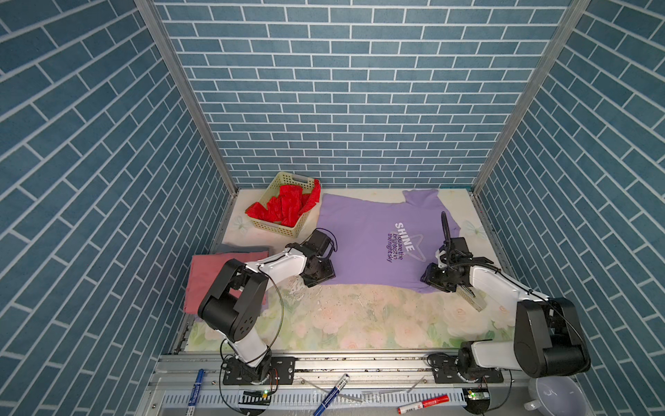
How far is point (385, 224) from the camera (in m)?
1.115
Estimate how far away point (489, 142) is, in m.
1.082
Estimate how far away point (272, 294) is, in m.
0.907
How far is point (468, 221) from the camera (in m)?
1.130
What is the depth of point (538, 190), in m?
0.881
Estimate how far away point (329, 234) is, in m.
0.815
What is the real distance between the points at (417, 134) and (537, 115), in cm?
41.0
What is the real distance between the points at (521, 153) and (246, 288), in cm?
105.4
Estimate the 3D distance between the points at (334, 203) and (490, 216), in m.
0.723
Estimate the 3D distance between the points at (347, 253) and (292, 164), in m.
0.482
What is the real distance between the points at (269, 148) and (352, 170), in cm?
38.2
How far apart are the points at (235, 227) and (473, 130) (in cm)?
107.4
